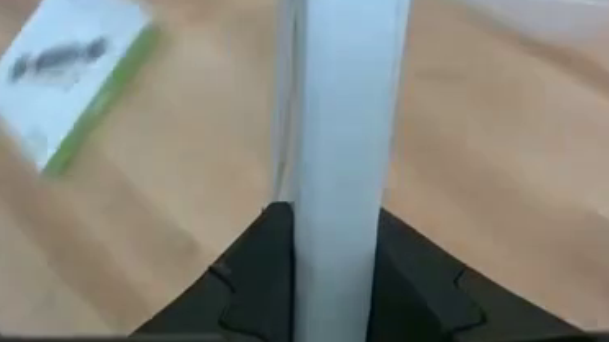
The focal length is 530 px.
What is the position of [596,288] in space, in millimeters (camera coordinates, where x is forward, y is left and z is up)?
(225, -119, -48)

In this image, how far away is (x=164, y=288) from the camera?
0.298 m

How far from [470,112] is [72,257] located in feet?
0.803

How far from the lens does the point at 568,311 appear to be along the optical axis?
0.747ft

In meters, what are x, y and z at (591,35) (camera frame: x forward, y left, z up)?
(0.231, -0.124, 0.059)

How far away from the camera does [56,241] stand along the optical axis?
32.9 centimetres

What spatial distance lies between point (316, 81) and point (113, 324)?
0.905 ft

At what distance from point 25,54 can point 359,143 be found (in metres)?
0.325

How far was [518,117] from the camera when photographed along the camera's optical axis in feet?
0.785

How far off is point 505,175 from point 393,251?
0.173 meters

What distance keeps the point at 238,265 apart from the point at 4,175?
336 mm

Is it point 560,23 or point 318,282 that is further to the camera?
point 560,23

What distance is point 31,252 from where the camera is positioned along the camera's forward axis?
0.335m

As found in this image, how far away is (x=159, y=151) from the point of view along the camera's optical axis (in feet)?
1.005

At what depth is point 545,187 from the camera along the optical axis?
0.234 m

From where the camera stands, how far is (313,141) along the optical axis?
0.081 metres

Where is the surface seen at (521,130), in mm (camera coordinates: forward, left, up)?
(239, -96, 18)

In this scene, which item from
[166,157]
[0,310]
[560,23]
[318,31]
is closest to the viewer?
[318,31]

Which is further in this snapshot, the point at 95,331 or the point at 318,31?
the point at 95,331

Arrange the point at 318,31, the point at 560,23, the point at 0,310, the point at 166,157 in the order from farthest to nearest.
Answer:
the point at 0,310, the point at 166,157, the point at 560,23, the point at 318,31

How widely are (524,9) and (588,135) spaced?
6.3 cm

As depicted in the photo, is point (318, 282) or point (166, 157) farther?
point (166, 157)

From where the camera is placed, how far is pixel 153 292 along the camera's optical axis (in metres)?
0.300
